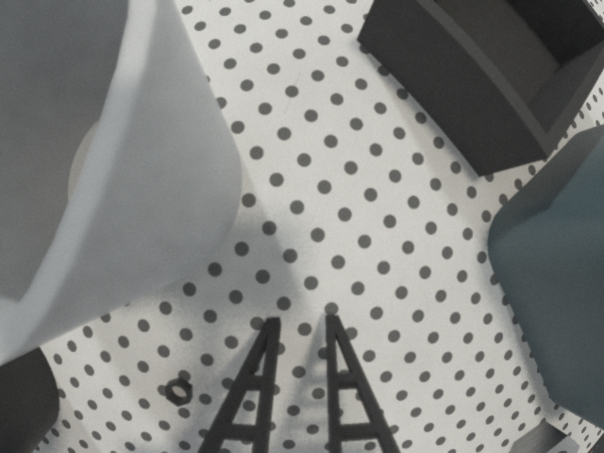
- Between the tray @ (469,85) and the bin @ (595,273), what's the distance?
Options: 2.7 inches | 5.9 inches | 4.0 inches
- 2.7 inches
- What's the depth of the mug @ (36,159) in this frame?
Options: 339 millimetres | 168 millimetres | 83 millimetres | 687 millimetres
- 83 millimetres
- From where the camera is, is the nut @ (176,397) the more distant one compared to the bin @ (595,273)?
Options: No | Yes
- Yes
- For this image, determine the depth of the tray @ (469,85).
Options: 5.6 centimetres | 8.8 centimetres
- 8.8 centimetres
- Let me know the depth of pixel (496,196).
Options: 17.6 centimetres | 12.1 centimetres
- 12.1 centimetres
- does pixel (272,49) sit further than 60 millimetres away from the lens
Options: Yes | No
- Yes
